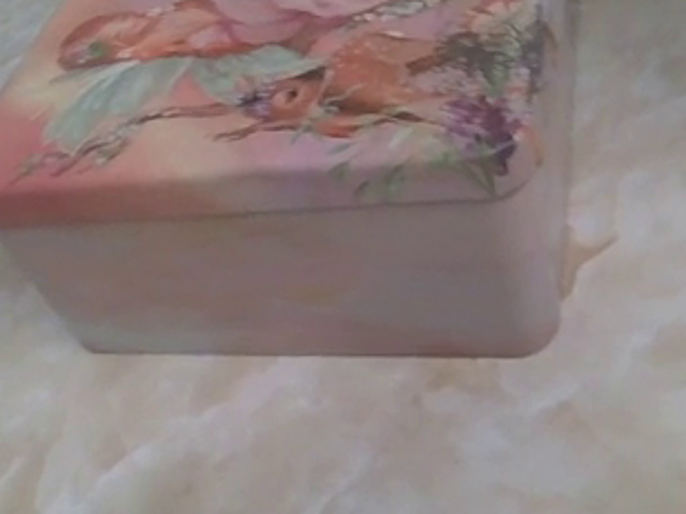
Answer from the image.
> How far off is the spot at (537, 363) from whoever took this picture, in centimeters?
26.4 cm
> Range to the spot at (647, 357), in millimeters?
255 mm
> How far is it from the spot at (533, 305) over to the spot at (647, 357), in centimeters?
3.7 cm
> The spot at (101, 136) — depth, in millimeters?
255 mm
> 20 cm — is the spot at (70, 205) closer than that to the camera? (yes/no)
No
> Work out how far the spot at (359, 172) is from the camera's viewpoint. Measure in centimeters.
21.8 cm
